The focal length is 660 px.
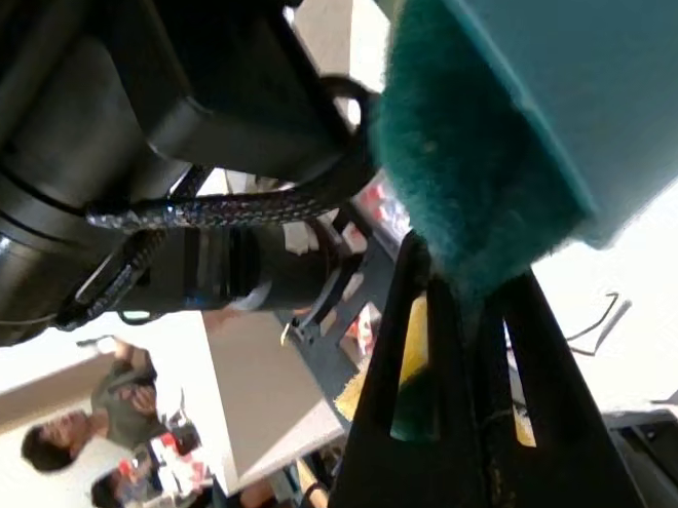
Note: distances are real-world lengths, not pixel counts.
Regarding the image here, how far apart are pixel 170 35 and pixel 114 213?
0.241 ft

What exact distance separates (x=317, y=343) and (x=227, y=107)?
504 mm

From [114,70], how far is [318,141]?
2.12 inches

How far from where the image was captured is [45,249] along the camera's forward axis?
0.216m

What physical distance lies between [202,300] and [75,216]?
30.4 cm

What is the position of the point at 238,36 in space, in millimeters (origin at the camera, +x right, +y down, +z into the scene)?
(-23, -52, 162)

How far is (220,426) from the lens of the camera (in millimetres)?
1677

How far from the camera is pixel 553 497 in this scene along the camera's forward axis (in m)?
0.079

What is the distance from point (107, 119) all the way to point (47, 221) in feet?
0.147

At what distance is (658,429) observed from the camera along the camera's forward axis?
31.41 inches

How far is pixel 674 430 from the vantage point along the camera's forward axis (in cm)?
81.4

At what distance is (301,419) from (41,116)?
169.9 cm

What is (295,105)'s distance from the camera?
16.3 centimetres

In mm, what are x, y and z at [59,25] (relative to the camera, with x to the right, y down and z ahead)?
(-64, -53, 161)

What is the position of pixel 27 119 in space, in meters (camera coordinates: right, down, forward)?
(-0.081, -0.035, 0.183)

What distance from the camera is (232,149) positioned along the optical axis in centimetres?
15.2

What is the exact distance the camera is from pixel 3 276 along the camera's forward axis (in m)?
0.221

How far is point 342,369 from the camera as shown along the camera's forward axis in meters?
0.612
